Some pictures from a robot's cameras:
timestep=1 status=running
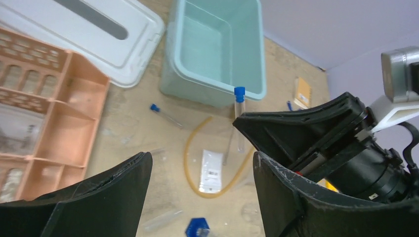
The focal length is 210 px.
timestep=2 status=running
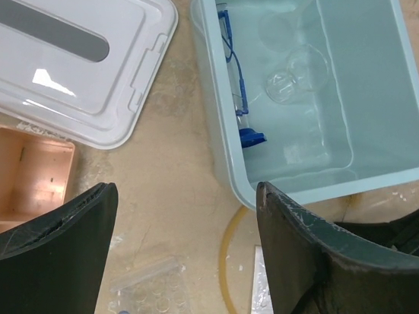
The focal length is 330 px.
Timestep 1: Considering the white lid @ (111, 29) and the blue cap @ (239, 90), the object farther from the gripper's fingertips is the white lid.
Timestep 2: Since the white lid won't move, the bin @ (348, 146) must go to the left in the image to meet it.
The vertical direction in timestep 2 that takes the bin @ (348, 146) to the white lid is up.
